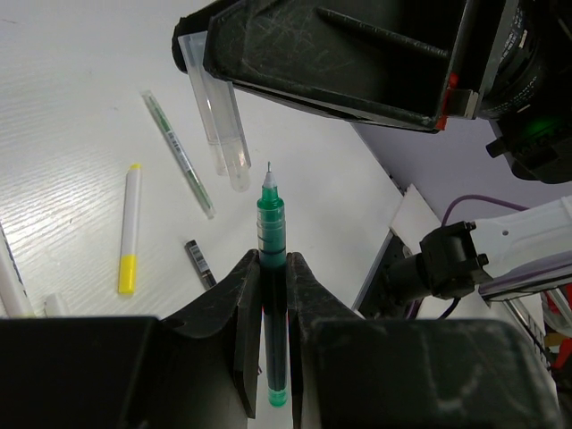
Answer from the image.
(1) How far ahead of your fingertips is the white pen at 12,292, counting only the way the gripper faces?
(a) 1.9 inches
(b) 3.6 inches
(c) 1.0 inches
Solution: (c)
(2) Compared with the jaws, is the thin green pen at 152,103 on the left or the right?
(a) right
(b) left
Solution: (b)
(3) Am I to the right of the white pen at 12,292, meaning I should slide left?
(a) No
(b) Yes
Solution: (b)
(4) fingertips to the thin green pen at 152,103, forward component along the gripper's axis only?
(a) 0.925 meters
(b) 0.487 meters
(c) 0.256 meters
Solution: (c)
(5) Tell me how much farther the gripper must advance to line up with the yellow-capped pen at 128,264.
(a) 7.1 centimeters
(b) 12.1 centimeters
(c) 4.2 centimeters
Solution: (a)
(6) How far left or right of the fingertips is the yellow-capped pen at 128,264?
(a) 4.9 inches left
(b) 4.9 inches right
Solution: (a)
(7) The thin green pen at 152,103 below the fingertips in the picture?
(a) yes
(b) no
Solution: (b)
